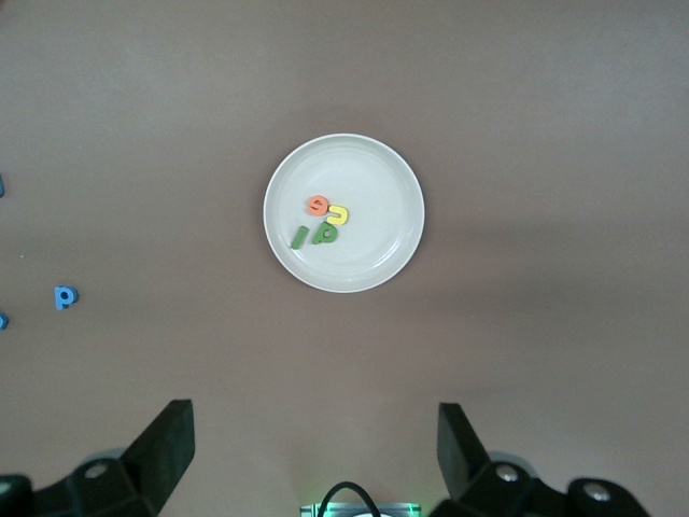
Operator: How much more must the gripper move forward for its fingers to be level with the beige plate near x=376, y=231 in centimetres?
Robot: 38.6 cm
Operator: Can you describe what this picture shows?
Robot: A round white plate holding small orange, yellow and green letter-shaped pieces sits on a plain greyish-brown surface, with a few blue pieces off to the left and dark gripper parts along the bottom edge.
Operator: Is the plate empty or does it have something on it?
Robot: The plate has a few small colourful letter-shaped pieces on it.
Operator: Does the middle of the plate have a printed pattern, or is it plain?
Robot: The plate is plain, with no printed pattern.
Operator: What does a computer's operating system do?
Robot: It manages the computer's hardware and lets other programs run on it.
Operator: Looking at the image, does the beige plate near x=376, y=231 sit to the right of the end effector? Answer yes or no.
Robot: yes
